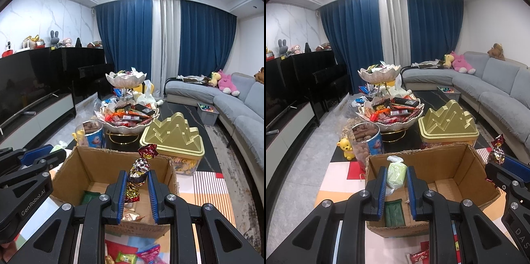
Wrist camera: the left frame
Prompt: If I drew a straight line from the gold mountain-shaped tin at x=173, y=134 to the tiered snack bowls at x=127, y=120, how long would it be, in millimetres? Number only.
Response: 206

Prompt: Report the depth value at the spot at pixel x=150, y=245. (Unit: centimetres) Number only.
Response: 20.0

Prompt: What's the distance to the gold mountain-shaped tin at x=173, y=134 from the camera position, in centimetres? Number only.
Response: 34.6

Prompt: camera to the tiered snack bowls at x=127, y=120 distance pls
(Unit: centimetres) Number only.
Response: 49.1

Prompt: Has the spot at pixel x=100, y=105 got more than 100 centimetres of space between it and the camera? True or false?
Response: false

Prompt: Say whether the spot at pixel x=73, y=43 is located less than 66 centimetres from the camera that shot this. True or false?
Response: false

